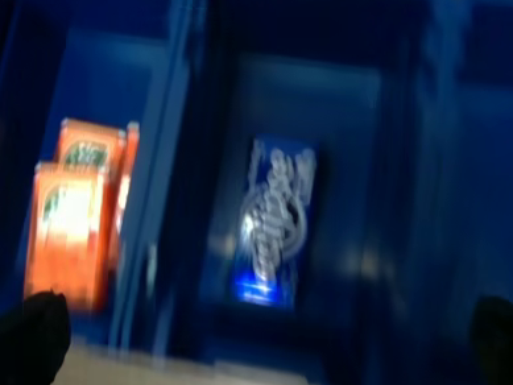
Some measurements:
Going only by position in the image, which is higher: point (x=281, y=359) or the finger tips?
The finger tips are higher in the image.
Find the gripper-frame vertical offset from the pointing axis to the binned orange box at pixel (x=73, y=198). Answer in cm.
The TCP, moving up or down in gripper coordinates to center on the binned orange box at pixel (x=73, y=198), needs to go 3.7 centimeters down.
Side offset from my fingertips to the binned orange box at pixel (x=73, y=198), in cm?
Roughly 9.7 centimeters to the left for the binned orange box at pixel (x=73, y=198).
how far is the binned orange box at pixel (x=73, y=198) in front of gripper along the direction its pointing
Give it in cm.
Around 9.6 centimeters to go.
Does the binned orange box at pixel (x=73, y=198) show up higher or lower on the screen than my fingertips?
In the camera image, the binned orange box at pixel (x=73, y=198) appears higher than the fingertips.
